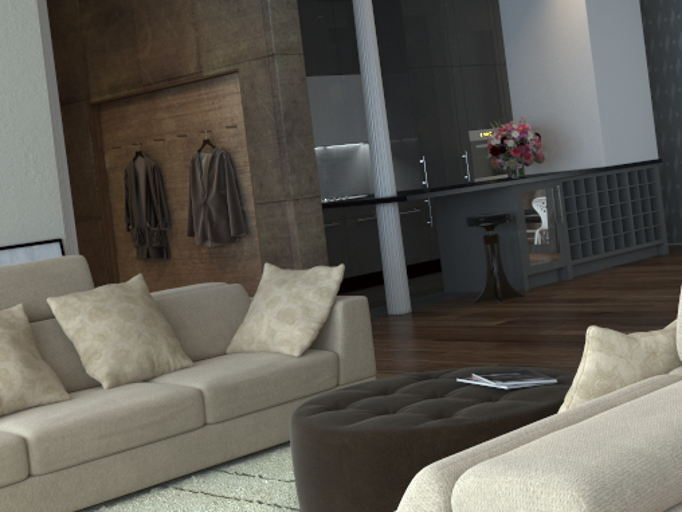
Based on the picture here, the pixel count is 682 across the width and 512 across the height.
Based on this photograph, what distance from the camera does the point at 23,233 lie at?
6.78 metres

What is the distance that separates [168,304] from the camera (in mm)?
5556

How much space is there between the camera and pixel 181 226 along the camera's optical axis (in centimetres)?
931

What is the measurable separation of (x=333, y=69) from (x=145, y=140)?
10.7 feet

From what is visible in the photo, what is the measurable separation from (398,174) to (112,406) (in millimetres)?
8344

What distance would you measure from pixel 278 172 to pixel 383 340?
1.36 m

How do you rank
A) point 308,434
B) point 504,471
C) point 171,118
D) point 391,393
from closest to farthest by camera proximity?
point 504,471 < point 308,434 < point 391,393 < point 171,118

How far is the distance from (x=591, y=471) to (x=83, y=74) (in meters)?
8.67

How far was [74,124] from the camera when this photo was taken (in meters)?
10.0

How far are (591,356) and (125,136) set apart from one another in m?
7.74

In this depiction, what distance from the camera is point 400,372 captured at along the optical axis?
22.4ft

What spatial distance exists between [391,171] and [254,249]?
1434 millimetres

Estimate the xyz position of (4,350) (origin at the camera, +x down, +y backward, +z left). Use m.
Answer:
(0.37, -4.75, 1.32)

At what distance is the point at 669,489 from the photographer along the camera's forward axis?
180 cm

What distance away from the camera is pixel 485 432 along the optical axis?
3.69 metres

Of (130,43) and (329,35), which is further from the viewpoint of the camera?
(329,35)

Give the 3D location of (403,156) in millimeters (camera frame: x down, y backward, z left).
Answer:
(-1061, -12641, -666)

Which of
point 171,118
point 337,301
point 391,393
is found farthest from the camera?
point 171,118

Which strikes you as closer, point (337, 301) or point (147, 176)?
point (337, 301)

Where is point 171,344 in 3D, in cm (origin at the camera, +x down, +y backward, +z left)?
(38, -526, 74)

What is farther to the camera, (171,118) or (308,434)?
(171,118)

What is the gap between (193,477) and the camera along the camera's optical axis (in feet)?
15.9

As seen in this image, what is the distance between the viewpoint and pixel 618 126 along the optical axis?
1105 centimetres
